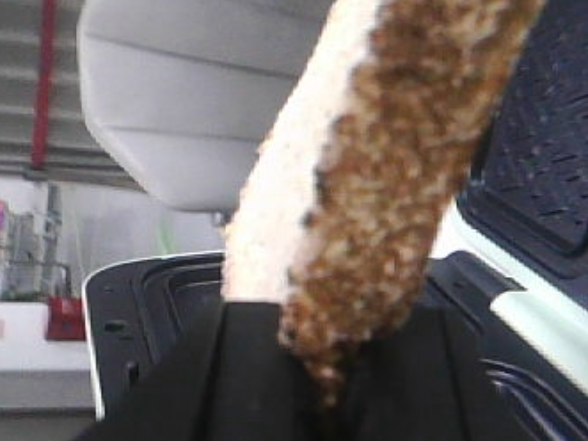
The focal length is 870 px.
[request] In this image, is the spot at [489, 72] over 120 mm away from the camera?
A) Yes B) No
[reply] B) No
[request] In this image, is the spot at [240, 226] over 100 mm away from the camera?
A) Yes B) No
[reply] A) Yes
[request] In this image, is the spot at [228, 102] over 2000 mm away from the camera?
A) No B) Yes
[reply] A) No
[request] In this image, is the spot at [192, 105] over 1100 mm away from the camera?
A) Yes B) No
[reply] A) Yes
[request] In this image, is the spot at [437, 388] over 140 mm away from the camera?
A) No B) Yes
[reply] A) No
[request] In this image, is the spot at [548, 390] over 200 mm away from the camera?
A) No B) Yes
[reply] B) Yes
